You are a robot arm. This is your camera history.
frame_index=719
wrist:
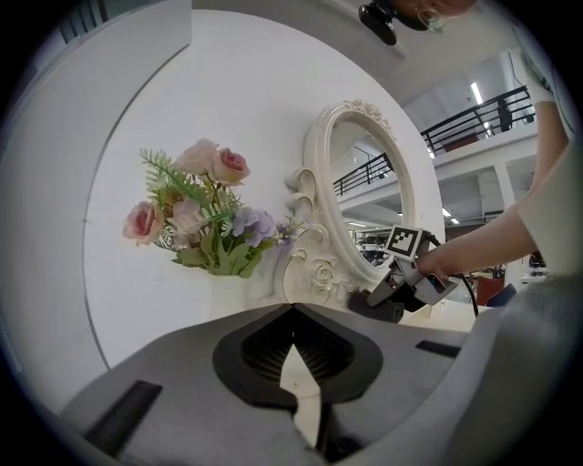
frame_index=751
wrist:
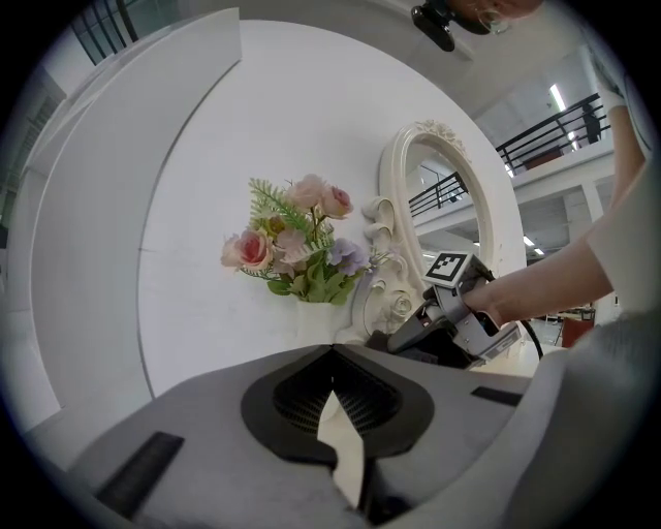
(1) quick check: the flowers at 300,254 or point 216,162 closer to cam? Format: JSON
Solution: {"answer": "flowers at 300,254"}
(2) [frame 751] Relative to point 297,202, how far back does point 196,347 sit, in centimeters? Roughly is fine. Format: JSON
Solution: {"answer_cm": 10}
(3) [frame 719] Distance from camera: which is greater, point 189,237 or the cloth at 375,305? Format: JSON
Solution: {"answer": "cloth at 375,305"}
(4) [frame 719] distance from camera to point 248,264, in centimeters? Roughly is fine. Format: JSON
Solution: {"answer_cm": 18}
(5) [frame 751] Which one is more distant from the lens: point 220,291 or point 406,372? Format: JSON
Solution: {"answer": "point 220,291"}
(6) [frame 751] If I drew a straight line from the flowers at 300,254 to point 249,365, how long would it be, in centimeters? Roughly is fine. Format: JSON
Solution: {"answer_cm": 11}
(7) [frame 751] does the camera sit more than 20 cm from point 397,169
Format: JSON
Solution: {"answer": true}
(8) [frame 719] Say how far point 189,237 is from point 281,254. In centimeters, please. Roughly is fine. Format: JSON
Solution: {"answer_cm": 19}
